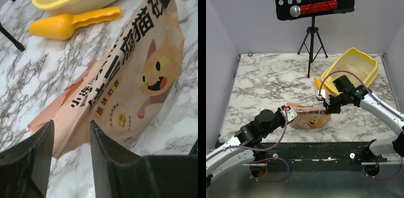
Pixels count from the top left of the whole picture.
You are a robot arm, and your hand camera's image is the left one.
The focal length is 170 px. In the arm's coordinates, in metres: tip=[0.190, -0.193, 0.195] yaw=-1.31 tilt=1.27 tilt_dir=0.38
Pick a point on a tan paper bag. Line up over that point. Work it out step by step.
Tan paper bag: at (133, 77)
Spot straight below the gripper: (74, 127)
Offset right in the picture: about 0.056 m
Offset up in the picture: about 0.064 m
Picture right, in the arm's axes = (cos(yaw), sin(yaw)) = (cos(-1.31), sin(-1.31)) = (0.258, -0.966)
Picture up, in the arm's axes = (-sin(yaw), cos(yaw)) = (0.966, 0.258)
Move = offset right * picture right + offset up * picture up = 0.056 * (0.258, -0.966) + 0.064 * (0.966, 0.258) = (0.076, -0.038) m
Target = tip + move = (0.190, -0.193) + (0.076, -0.038) = (0.266, -0.231) m
Length of the move = sqrt(0.076^2 + (-0.038)^2) = 0.085 m
Already lined up (within 0.02 m)? 0.085 >= 0.02, so no
